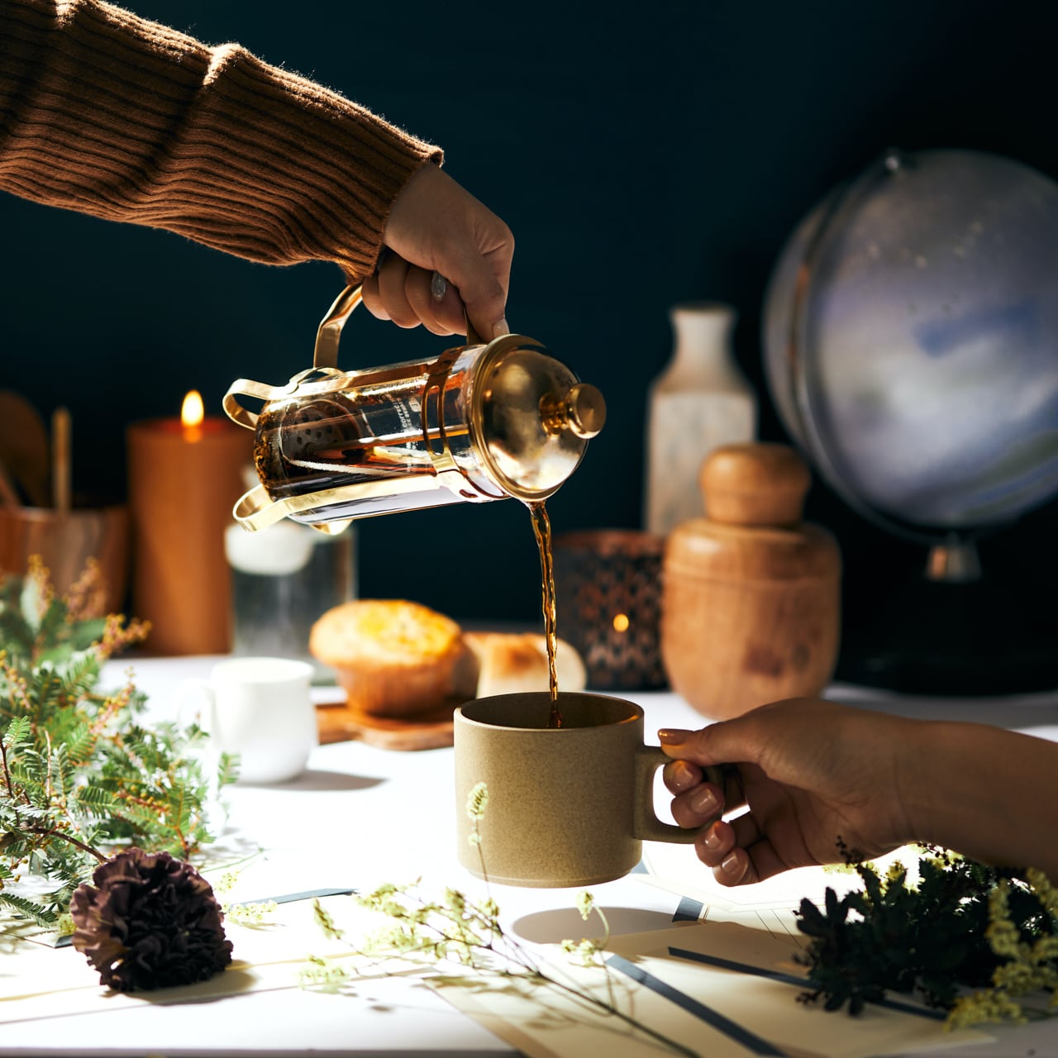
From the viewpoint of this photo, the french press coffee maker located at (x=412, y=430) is 1.1 meters away.
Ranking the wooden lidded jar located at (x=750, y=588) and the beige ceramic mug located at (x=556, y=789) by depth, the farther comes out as the wooden lidded jar.
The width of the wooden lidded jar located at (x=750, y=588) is 0.1 meters.
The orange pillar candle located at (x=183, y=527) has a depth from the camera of 1.6 meters.
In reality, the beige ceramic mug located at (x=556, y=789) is 0.1 meters wide.
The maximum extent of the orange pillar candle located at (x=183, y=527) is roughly 0.2 meters.
